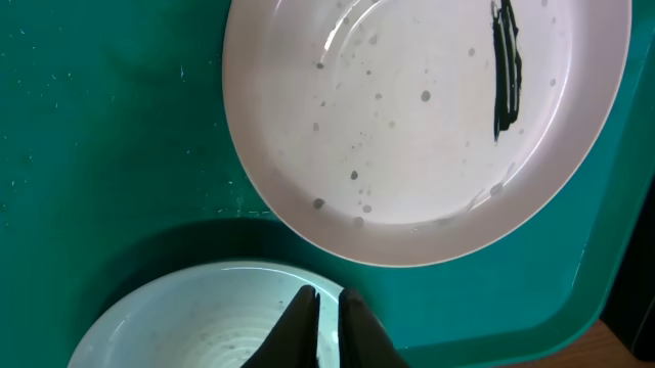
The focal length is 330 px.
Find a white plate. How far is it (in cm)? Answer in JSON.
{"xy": [409, 134], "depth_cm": 17.0}
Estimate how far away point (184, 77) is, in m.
0.147
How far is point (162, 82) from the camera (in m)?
0.147
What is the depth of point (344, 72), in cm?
15.4
